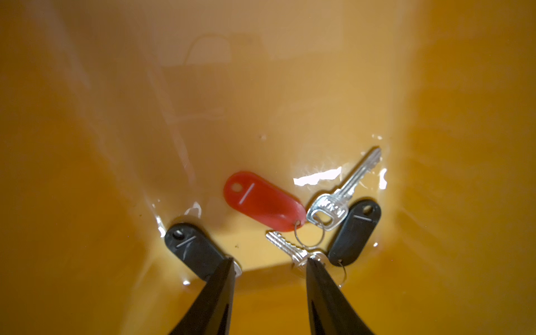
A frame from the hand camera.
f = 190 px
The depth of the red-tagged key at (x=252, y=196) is 101 mm.
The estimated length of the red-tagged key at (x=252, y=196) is 51 mm.
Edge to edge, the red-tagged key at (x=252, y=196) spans 22 mm.
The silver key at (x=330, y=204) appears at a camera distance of 108 mm.
